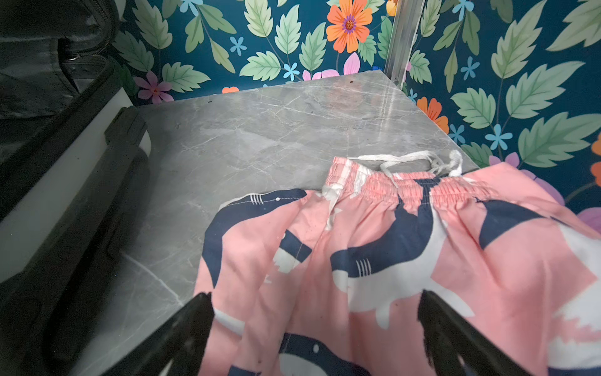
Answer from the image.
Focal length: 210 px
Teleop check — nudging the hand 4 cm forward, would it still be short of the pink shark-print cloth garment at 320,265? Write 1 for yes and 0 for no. 1
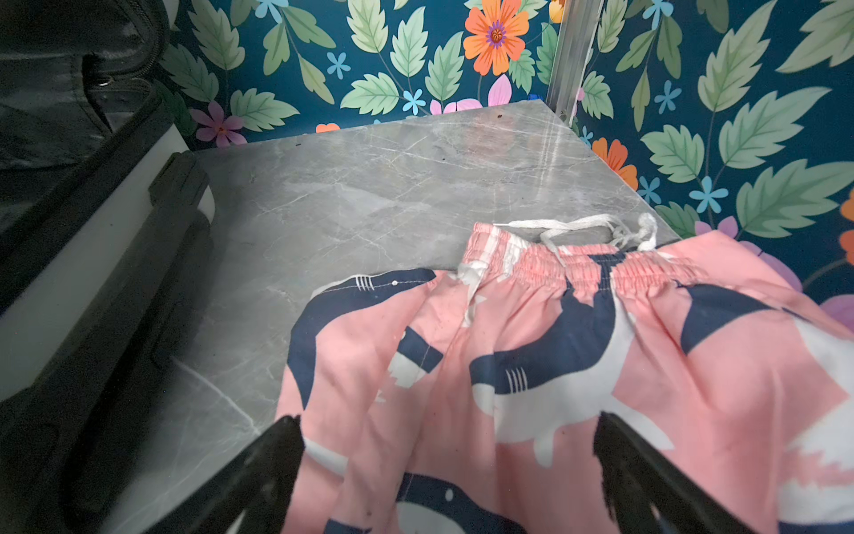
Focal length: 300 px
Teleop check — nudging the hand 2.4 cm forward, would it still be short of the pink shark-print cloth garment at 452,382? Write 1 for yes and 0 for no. 1
